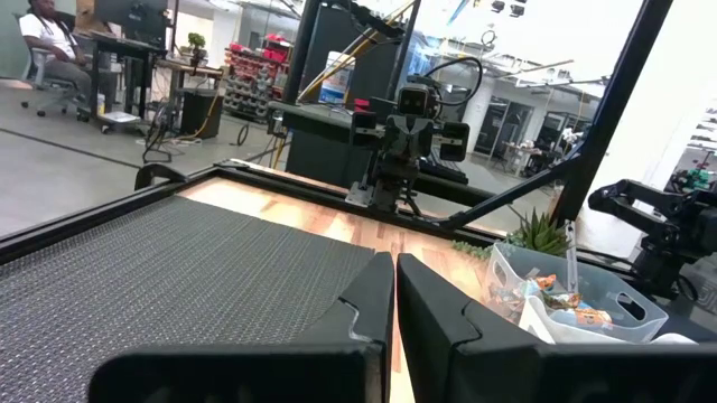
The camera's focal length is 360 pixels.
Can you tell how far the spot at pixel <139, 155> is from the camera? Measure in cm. 283.1 centimeters.
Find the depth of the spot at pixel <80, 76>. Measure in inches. 136.6 inches.
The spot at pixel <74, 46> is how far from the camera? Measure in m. 3.368 meters.
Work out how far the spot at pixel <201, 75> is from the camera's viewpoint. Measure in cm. 347.3 centimeters.
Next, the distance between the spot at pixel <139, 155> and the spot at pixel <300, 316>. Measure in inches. 119.8 inches.
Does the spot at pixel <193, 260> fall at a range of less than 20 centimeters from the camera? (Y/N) N.
